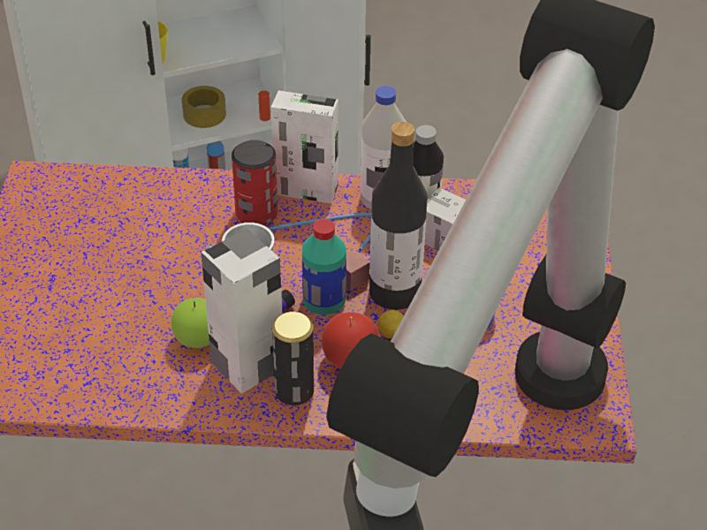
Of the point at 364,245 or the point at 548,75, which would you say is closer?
the point at 548,75

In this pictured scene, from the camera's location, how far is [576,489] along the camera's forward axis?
8.707ft

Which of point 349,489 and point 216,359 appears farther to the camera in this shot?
point 216,359

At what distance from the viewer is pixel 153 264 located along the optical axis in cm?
193.9

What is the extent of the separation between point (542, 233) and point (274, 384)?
50.1 centimetres

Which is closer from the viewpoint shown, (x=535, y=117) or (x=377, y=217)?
(x=535, y=117)

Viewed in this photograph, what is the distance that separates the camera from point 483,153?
11.215 feet

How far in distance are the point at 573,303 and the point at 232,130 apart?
5.359 ft

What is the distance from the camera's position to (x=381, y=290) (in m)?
1.860

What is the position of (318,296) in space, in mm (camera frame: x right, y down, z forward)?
(-49, 44, 1844)

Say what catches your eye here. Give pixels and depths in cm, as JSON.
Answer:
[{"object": "ball", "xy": [390, 322], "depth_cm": 181.1}, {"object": "block", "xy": [356, 269], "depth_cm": 188.5}]

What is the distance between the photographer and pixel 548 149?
1211 millimetres

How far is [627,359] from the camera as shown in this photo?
2.908m

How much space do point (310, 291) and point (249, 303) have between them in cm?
19.9

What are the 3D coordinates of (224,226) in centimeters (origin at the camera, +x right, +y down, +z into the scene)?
(-19.7, -5.9, 200.0)

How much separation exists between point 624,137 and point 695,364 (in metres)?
0.802

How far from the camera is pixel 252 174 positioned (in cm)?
192.4

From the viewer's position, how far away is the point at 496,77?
3.658 meters
